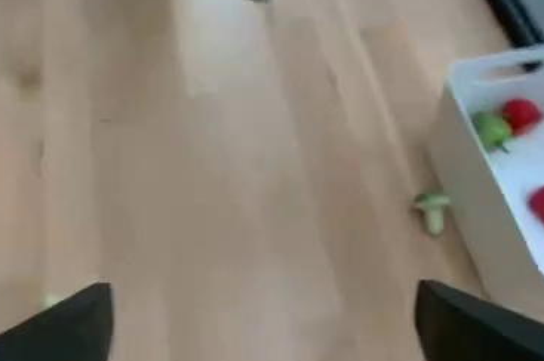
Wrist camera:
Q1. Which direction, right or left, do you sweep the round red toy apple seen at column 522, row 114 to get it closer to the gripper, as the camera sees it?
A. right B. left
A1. B.

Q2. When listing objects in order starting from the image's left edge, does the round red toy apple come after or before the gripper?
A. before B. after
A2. B.

